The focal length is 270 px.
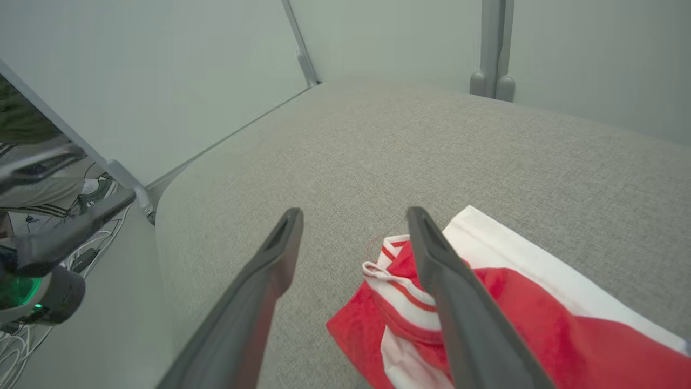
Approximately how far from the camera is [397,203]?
9.50 inches

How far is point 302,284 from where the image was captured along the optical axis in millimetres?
219

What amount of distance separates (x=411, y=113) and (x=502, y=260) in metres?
0.25

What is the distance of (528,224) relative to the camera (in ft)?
0.63

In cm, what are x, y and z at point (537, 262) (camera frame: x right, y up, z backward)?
(10.7, -3.8, -14.6)

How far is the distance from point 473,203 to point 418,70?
63.9 cm

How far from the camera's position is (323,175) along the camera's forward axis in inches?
12.12

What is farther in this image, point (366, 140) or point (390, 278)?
point (366, 140)

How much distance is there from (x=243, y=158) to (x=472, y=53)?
0.55 m

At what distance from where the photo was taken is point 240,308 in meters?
0.07

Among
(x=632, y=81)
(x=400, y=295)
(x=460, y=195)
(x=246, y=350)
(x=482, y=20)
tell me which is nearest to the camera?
(x=246, y=350)

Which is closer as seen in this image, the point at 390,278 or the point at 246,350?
the point at 246,350

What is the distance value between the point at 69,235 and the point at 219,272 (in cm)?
13.1

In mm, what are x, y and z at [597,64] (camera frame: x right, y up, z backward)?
(434, 224, -438)

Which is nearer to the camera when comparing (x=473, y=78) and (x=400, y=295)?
(x=400, y=295)

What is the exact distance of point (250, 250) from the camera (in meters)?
0.27

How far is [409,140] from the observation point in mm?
309

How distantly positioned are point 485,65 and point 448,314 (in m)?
0.68

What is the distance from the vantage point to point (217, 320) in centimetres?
6.3

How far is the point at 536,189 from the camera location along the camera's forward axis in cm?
21.2

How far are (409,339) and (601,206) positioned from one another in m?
0.18

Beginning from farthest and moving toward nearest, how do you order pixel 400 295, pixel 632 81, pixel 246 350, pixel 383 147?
pixel 632 81, pixel 383 147, pixel 400 295, pixel 246 350

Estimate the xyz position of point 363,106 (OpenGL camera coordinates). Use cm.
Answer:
(2.7, 13.3, -40.6)
